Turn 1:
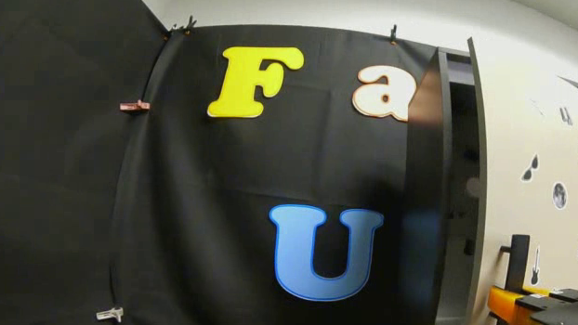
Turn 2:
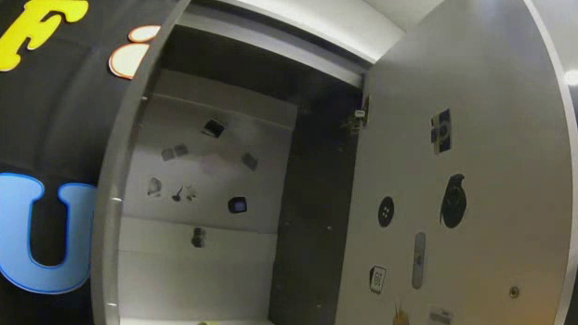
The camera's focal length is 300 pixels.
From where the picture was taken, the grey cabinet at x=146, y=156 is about 0.577 m away.
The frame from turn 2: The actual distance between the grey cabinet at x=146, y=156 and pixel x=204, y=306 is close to 0.386 m.
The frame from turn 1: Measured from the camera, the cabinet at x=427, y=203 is 0.489 m away.
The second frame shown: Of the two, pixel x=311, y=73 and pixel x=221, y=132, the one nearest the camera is pixel x=311, y=73.
